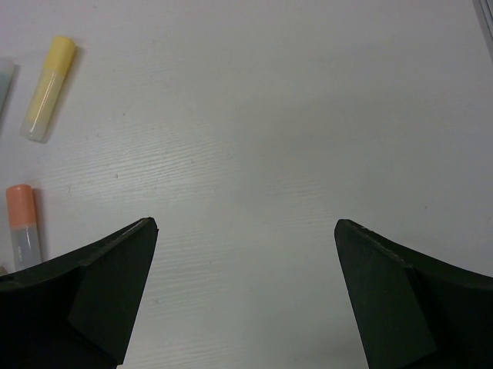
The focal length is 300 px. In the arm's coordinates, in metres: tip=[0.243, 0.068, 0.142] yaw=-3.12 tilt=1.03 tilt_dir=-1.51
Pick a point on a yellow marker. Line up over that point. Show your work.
Yellow marker: at (57, 61)
Going straight down, the gripper lands at: (256, 230)
Offset right in the image ≈ -0.209 m
Offset up in the image ≈ 0.180 m
Image right, in the arm's axes = (cos(yaw), sin(yaw)) = (cos(-3.12), sin(-3.12)) = (-1.000, -0.022)
Image up, in the arm's axes = (-sin(yaw), cos(yaw)) = (0.022, -1.000)
Move = offset right × image right + offset up × image up = -0.209 × (-1.000, -0.022) + 0.180 × (0.022, -1.000) = (0.213, -0.175) m
New position = tip + move = (0.243, 0.068) + (0.213, -0.175) = (0.456, -0.107) m
Length of the move = √(0.213² + (-0.175)²) = 0.276 m
Already lined up (within 0.02 m)? 0.276 ≥ 0.02, so no
